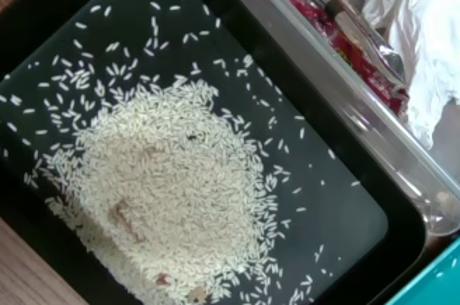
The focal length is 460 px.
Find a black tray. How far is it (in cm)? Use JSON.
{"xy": [4, 48], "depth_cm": 27.6}
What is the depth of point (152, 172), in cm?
30.5
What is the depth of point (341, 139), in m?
0.311
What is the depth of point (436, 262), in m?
0.321
